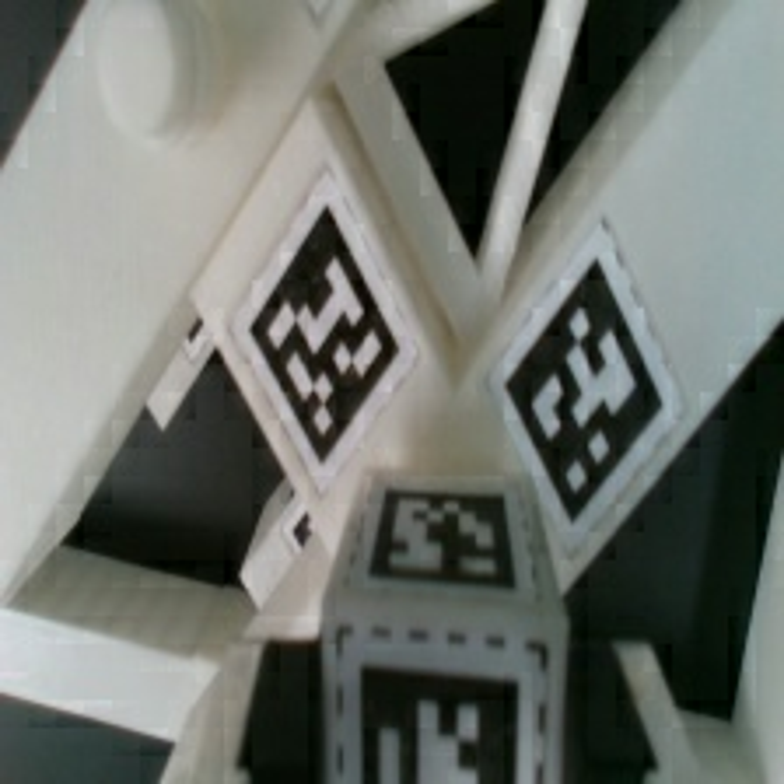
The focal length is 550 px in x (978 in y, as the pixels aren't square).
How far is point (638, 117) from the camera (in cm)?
9.7
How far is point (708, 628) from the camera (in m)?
0.209
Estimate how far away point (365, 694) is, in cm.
6.7
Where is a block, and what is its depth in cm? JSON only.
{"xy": [446, 631], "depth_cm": 6.5}
